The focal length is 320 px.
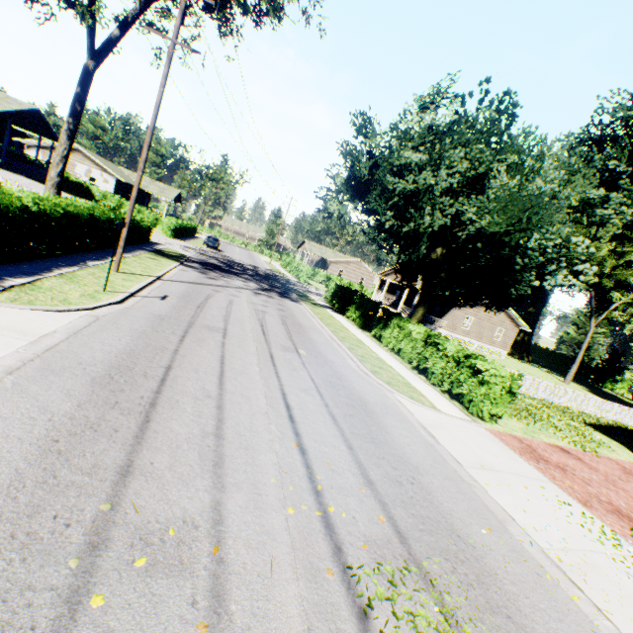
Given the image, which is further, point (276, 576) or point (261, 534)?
point (261, 534)

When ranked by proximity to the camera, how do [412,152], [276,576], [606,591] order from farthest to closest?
[412,152], [606,591], [276,576]

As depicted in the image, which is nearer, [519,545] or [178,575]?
[178,575]

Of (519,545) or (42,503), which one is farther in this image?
(519,545)

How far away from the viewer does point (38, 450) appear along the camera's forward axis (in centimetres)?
390

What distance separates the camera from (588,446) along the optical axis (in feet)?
44.0

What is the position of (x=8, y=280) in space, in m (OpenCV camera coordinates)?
(-8.12, -0.95, 8.34)

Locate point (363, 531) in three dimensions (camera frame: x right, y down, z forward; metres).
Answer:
(0.67, 3.08, 4.53)

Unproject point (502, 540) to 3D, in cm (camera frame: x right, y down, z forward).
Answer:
(315, 378, 534)

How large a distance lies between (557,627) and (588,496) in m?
6.24

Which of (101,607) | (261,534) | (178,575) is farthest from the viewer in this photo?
(261,534)

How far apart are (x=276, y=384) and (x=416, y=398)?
5541 mm

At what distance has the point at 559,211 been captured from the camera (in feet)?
138

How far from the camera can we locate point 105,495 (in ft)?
12.0

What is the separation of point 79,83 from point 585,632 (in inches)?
945

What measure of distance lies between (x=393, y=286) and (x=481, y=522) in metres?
45.6

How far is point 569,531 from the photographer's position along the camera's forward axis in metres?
6.35

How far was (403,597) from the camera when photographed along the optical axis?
12.3 feet

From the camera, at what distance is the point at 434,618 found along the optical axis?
365 cm

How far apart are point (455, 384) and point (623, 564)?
23.0 ft

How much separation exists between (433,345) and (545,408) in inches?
339

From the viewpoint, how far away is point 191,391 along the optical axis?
6480 mm

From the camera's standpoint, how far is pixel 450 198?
14445mm
